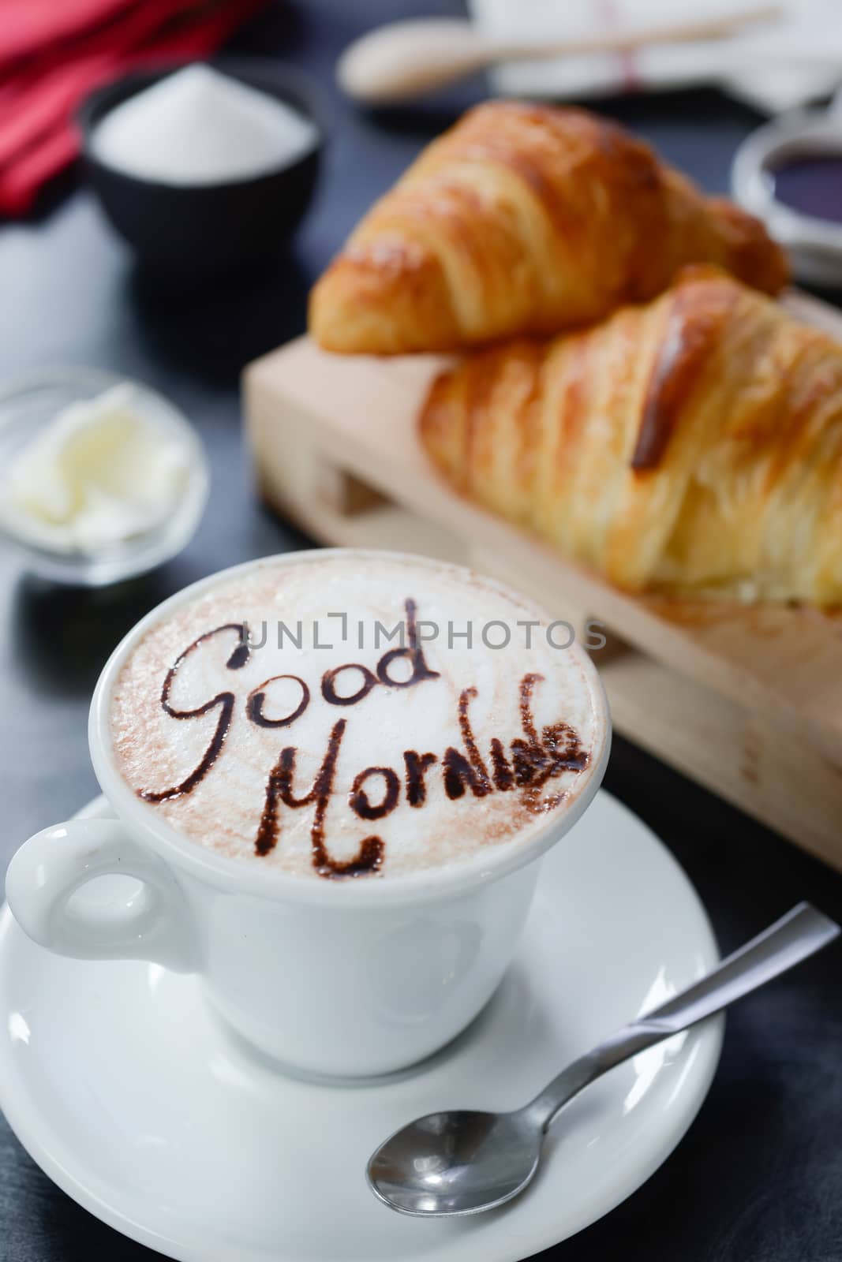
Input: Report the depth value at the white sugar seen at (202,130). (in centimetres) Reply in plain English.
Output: 64.1 cm from the camera.
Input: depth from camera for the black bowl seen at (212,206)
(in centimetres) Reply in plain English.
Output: Depth: 63.4 cm.
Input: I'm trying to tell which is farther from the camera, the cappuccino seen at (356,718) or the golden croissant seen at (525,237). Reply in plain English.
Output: I'd go with the golden croissant.
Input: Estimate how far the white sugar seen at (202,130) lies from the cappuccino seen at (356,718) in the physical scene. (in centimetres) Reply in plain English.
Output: I'd say 29.5 cm.
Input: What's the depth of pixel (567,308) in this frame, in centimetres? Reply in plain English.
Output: Roughly 54.1 cm.
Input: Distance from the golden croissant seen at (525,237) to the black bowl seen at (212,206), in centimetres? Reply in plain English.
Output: I get 14.1 cm.
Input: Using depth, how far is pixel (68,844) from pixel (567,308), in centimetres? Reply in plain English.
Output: Roughly 22.0 cm.
